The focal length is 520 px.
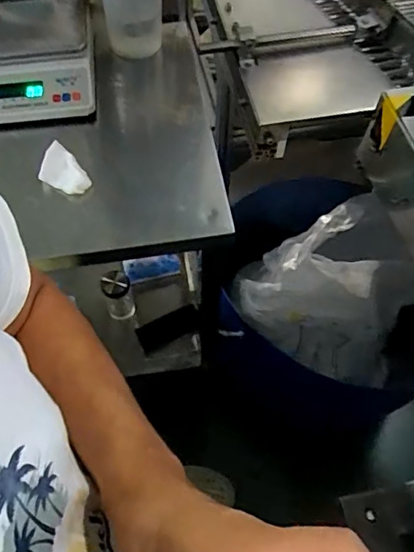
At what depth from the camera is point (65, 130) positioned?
85.4 centimetres

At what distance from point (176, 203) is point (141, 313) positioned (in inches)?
23.44

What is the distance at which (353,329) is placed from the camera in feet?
3.799

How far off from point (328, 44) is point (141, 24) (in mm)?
360

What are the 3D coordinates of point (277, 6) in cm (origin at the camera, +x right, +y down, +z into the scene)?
(14.9, -57.3, 109.6)

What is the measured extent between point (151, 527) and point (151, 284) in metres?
1.057

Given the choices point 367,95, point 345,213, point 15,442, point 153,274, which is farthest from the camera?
point 153,274

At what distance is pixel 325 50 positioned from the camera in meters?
0.981

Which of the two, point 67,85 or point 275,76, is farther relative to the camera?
point 275,76

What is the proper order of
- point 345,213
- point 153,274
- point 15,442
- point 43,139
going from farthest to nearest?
point 153,274
point 345,213
point 43,139
point 15,442

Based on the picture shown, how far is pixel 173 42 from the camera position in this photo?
949 millimetres

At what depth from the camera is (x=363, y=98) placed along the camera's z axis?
0.972 metres

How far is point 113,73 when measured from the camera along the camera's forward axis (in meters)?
0.932

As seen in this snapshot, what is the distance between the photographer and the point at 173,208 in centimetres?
78.7

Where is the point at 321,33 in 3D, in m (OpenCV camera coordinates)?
(0.216, -0.461, 0.986)

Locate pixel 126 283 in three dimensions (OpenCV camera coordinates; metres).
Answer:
(-0.188, 0.016, 1.210)

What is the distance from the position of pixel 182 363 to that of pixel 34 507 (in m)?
1.017

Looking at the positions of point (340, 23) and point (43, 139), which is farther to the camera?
point (340, 23)

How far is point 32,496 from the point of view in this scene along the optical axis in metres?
0.271

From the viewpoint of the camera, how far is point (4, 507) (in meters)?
0.251

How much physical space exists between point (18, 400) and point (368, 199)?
1012 mm

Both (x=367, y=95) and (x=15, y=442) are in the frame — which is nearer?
(x=15, y=442)

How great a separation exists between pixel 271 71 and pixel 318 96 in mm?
103
